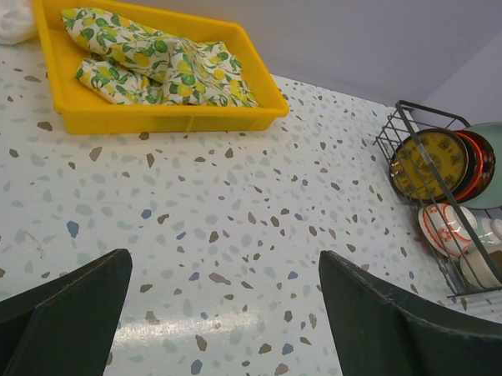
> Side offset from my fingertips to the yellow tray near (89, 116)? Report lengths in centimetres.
18.2 left
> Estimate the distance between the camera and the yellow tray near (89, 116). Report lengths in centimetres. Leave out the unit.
40.7
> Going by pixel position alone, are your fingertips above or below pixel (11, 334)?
above
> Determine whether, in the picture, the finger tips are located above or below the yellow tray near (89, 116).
below
